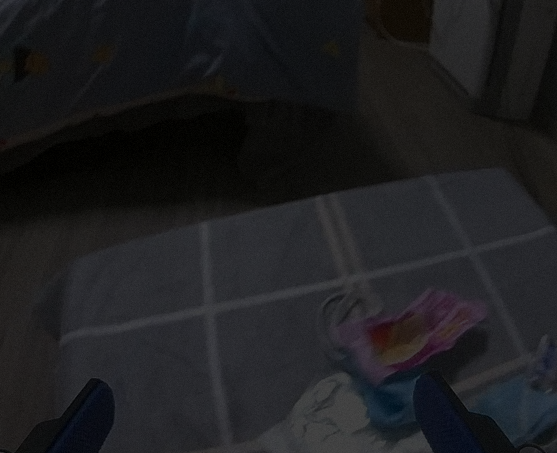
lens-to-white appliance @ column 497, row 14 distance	74 cm
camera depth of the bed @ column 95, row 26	53 cm
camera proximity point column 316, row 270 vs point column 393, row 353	Point column 393, row 353
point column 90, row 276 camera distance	32 cm
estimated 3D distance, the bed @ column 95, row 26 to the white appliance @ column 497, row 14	92 cm
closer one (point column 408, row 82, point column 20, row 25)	Point column 20, row 25
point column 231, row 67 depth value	56 cm
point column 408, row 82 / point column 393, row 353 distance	109 cm
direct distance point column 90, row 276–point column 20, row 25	57 cm
